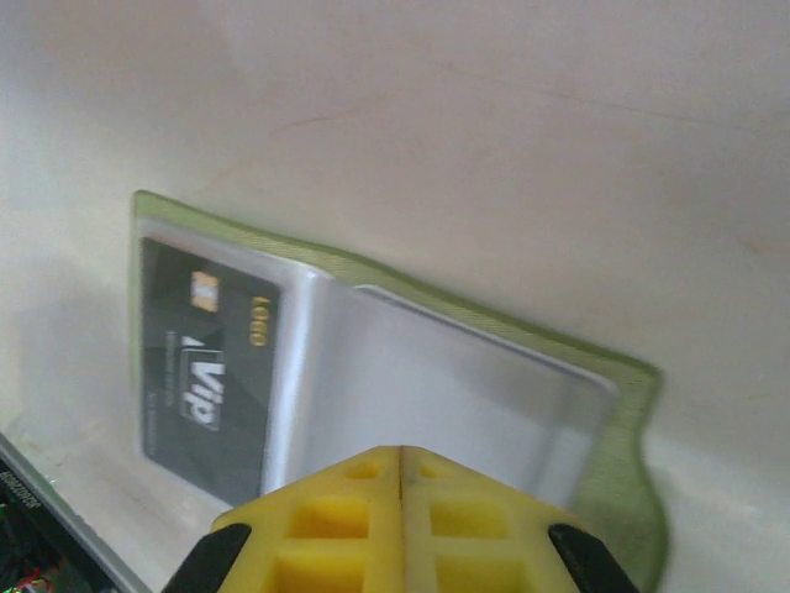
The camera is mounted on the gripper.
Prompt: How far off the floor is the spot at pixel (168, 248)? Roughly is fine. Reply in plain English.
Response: Its height is 2 centimeters.

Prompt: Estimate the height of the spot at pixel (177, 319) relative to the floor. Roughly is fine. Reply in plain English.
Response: It's 2 centimeters up.

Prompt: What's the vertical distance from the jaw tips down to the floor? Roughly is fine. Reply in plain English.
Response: The drop is 4 centimeters.

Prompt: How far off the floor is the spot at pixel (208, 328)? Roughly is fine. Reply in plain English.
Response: Its height is 2 centimeters.

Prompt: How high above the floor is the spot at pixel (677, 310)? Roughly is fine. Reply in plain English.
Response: It's 0 centimeters up.

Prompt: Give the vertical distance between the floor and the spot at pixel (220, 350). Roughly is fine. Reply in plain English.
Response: Its height is 2 centimeters.

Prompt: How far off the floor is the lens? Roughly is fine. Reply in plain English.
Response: It's 11 centimeters up.

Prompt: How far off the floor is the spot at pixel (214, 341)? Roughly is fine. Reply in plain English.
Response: Its height is 2 centimeters.

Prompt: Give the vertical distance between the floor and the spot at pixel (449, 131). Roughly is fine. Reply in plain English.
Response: Its height is 0 centimeters.

